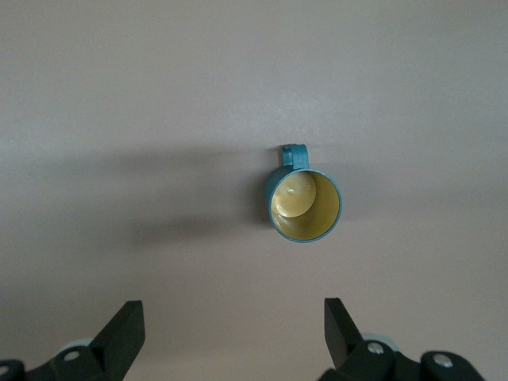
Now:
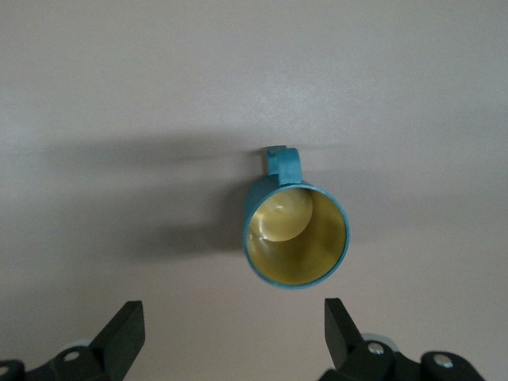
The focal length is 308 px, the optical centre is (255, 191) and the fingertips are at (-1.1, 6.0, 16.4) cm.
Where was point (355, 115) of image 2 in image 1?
[348, 121]
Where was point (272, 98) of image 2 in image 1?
[286, 109]
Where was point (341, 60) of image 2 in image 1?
[337, 81]
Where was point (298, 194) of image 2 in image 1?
[305, 180]
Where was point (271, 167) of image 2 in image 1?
[286, 160]
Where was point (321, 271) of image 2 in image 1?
[322, 231]
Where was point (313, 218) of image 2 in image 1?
[316, 198]
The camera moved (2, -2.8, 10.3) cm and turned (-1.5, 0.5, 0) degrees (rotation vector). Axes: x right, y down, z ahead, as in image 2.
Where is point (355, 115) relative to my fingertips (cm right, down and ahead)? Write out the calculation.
Same point in image 1: (348, 121)
Lens distortion: small
With the camera's turn undone = (348, 121) rotated by (1.5, -0.5, 0) degrees = (346, 113)
Parallax in x = 346 − 355 = -9 px, too small to triangulate
Estimated depth ≈ 30.8 cm
Right of the camera = (x − centre x) × depth / focal length = (355 − 255) × 30.8 / 308 = 10.0 cm
Down from the camera = (y − centre y) × depth / focal length = (115 − 191) × 30.8 / 308 = -7.6 cm
From the fingertips = (right, down, depth) − fingertips = (10.0, -7.6, 30.8) − (-1.1, 6.0, 16.4) = (11.1, -13.6, 14.4) cm
Between the fingers? no
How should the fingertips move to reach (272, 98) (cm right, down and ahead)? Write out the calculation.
Same point in image 1: (286, 109)
Lens distortion: small, but there's too little parallax to triangulate reliably
Estimated depth ≈ 30.0 cm
Right of the camera = (x − centre x) × depth / focal length = (272 − 255) × 30.0 / 308 = 1.7 cm
Down from the camera = (y − centre y) × depth / focal length = (98 − 191) × 30.0 / 308 = -9.1 cm
From the fingertips = (right, down, depth) − fingertips = (1.7, -9.1, 30.0) − (-1.1, 6.0, 16.4) = (2.8, -15.1, 13.6) cm
Between the fingers? no
